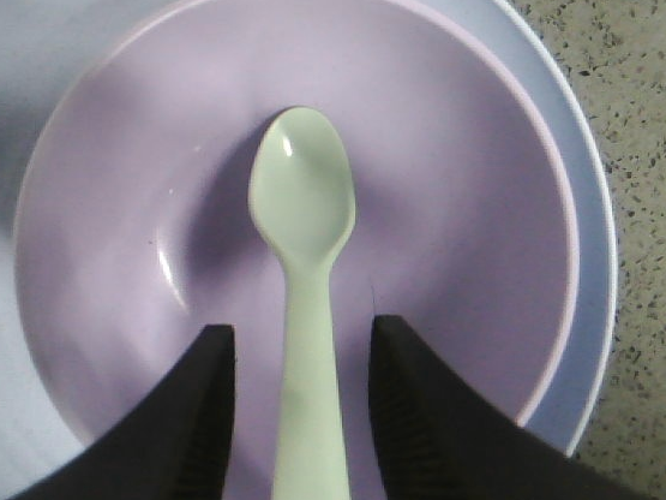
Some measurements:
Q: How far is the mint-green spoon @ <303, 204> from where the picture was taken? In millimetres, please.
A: 183
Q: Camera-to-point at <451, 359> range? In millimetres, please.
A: 184
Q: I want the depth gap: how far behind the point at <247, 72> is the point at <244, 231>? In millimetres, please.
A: 29
